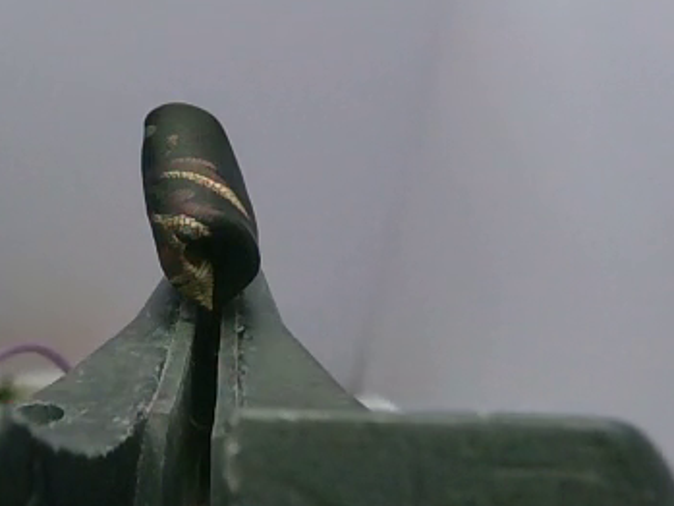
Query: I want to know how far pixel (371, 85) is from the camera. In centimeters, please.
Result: 92.1
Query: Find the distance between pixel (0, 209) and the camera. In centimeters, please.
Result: 77.7
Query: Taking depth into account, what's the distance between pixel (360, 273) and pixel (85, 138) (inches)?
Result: 17.4
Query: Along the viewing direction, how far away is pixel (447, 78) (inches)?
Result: 34.4
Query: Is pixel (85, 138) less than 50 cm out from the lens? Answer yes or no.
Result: no
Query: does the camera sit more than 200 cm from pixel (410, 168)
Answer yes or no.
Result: no
